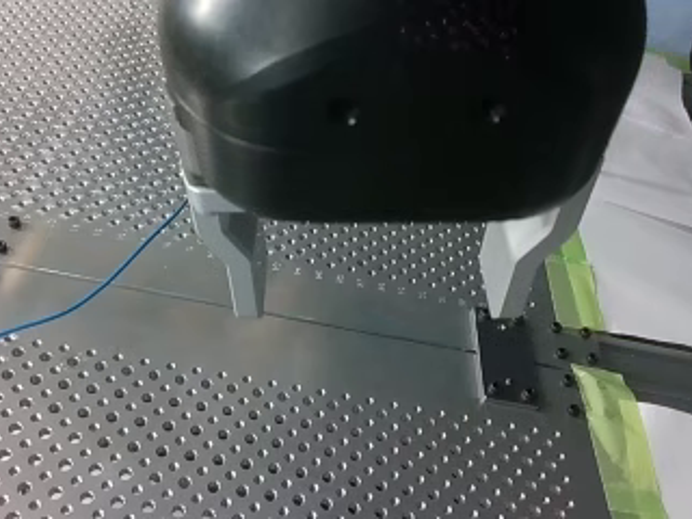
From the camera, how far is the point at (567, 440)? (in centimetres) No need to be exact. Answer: 55cm.
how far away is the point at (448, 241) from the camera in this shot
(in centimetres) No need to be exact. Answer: Depth: 68cm.
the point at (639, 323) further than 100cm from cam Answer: No
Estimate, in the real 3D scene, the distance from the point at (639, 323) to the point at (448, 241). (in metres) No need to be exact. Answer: roughly 0.20m
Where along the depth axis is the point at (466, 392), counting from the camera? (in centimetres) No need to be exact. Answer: 56cm, roughly.
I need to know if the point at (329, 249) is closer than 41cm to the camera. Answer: No
